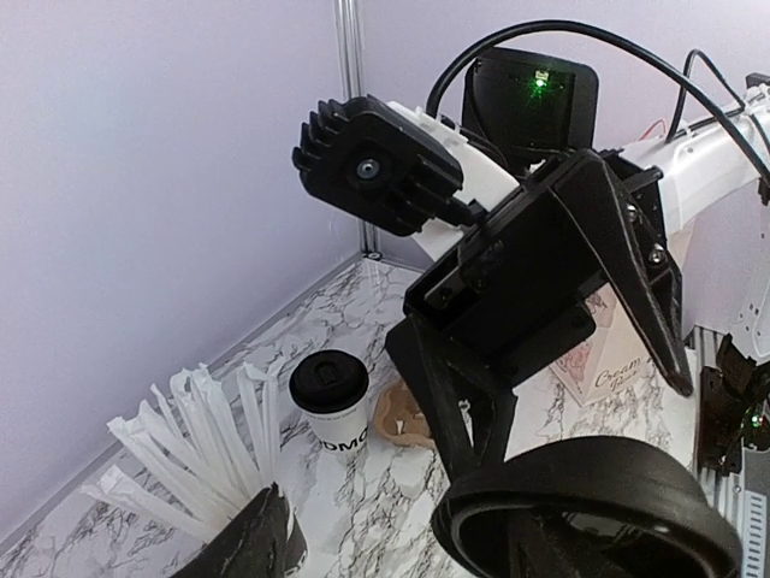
Scanning upward from the bottom edge of the image, which of the marble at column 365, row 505 or the black lid do you hit first? the marble
If you read the image row by row starting at the bottom edge, which of the black lid or the marble comes up first? the marble
